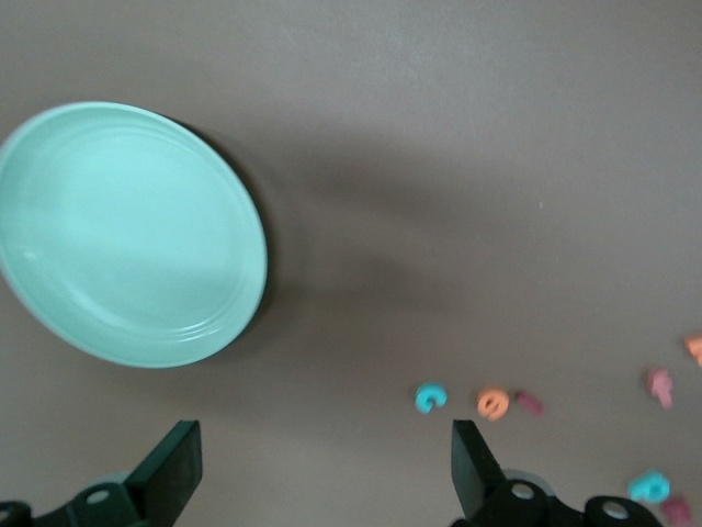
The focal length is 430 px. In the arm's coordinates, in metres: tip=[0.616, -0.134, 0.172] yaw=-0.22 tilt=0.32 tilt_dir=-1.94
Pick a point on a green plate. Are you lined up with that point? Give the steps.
Green plate: at (127, 231)
Spot straight below the gripper: (351, 260)
Error right in the image ≈ -0.167 m
Error up in the image ≈ 0.026 m
Image right, in the arm's axes = (cos(yaw), sin(yaw)) = (cos(-0.22), sin(-0.22)) = (0.976, -0.218)
Image up, in the arm's axes = (-sin(yaw), cos(yaw)) = (0.218, 0.976)
Move = error right · image right + error up · image up = -0.167 · (0.976, -0.218) + 0.026 · (0.218, 0.976) = (-0.157, 0.062) m
New position = tip + move = (0.616, -0.134) + (-0.157, 0.062) = (0.459, -0.072) m
Length of the move = √((-0.157)² + 0.062²) = 0.169 m
Lined up (within 0.02 m)? 0.169 ≥ 0.02, so no
